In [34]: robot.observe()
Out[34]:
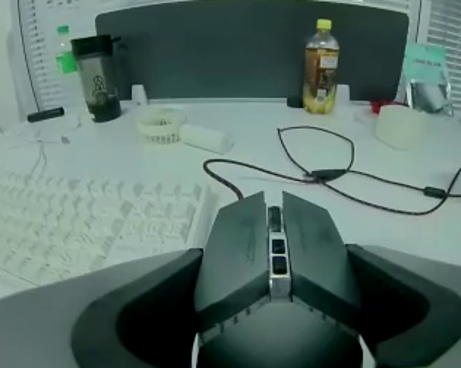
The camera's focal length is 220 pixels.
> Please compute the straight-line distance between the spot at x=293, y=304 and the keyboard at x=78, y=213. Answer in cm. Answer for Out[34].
20.7 cm
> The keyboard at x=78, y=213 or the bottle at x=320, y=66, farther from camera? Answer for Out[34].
the bottle
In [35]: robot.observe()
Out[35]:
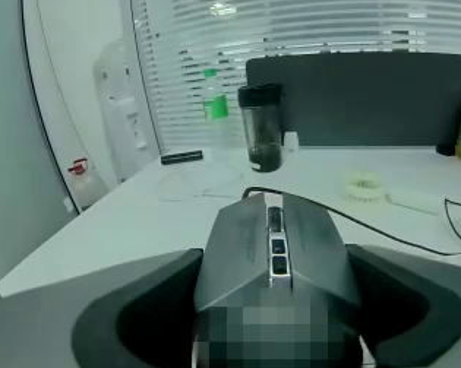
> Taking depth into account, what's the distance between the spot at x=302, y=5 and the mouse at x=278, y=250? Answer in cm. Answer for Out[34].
51.4 cm
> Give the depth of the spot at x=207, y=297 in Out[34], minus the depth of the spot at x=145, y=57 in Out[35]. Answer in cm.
-55.8 cm
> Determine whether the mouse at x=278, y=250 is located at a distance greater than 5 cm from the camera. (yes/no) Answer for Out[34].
yes
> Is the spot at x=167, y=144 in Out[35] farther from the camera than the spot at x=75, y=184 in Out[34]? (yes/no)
yes
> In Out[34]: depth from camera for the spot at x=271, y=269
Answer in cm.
8.4 cm
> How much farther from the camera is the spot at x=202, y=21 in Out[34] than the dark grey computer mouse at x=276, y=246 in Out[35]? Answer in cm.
33.1 cm
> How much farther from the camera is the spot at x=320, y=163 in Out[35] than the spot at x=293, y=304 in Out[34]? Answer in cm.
40.7 cm
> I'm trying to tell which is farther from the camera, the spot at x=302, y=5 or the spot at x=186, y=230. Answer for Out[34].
the spot at x=302, y=5
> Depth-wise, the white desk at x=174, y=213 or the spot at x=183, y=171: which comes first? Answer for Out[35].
the white desk at x=174, y=213
